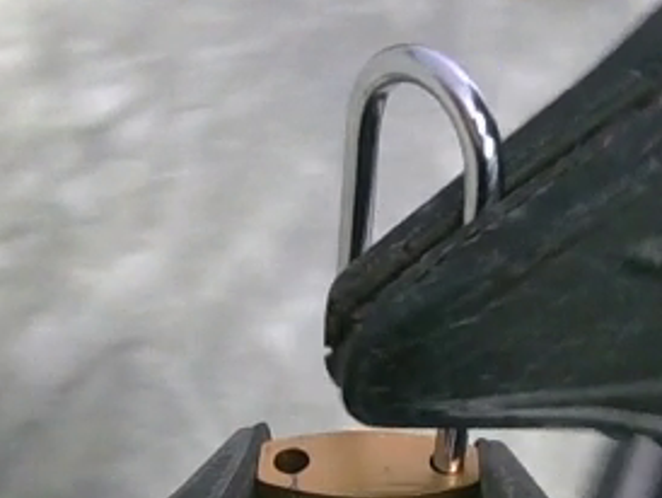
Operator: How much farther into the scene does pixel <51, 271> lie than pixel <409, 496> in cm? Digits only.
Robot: 11.2
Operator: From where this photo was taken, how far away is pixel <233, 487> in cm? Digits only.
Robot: 11.8
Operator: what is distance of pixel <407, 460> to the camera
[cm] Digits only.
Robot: 13.0
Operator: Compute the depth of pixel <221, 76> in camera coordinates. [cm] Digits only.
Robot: 28.6
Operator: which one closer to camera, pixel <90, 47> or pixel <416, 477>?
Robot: pixel <416, 477>
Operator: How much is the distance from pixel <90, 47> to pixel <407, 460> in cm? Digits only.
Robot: 17.1
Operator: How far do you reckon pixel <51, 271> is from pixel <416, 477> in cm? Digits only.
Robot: 13.6
